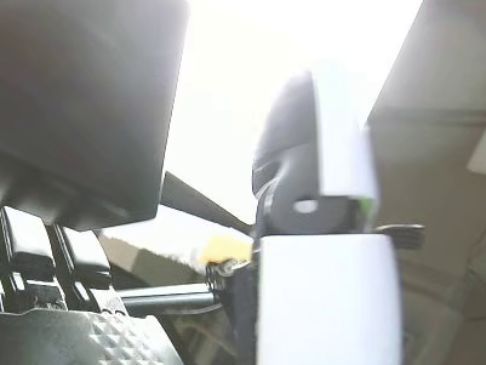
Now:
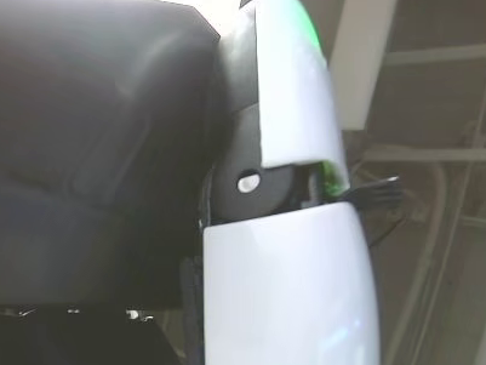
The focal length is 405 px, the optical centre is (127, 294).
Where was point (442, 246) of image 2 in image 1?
out of view
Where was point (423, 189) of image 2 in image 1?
out of view
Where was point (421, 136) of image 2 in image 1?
out of view
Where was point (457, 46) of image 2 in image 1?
out of view
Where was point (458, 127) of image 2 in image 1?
out of view
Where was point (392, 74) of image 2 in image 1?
out of view
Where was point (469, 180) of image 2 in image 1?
out of view
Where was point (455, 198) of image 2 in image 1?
out of view
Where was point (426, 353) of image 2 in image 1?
out of view
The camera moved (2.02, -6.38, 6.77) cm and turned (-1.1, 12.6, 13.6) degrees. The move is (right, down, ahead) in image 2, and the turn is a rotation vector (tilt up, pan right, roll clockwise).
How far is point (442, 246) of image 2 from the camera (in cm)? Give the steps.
Same point in image 1: out of view, so can't triangulate
Estimated depth ≈ 172.4 cm
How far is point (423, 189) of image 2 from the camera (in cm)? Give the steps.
Same point in image 1: out of view, so can't triangulate
Estimated depth ≈ 168.9 cm
